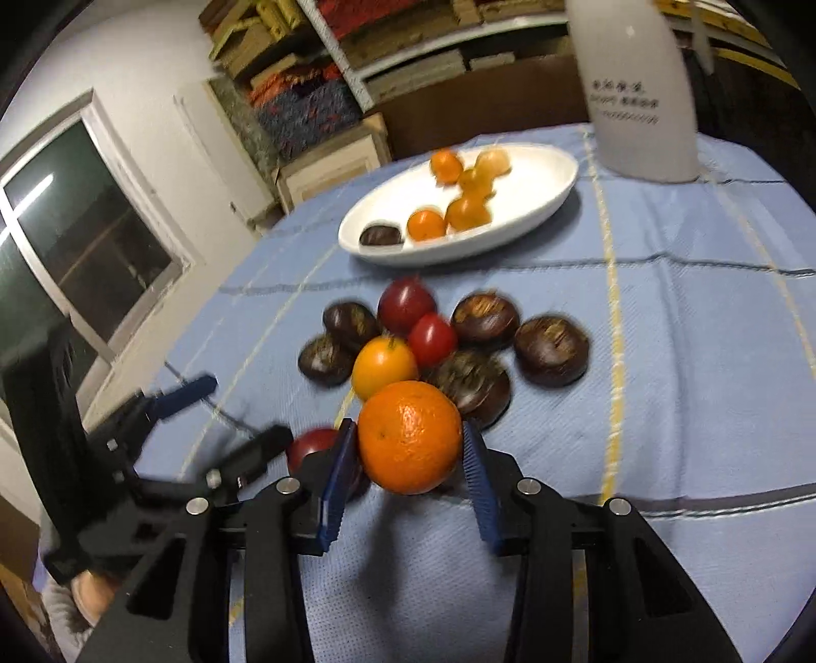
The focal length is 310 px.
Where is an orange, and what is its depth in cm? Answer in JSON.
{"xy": [409, 429], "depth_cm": 10.6}
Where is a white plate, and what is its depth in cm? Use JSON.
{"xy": [534, 189], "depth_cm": 27.7}
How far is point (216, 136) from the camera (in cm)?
101.0
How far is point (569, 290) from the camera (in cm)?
18.5
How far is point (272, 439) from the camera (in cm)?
13.6
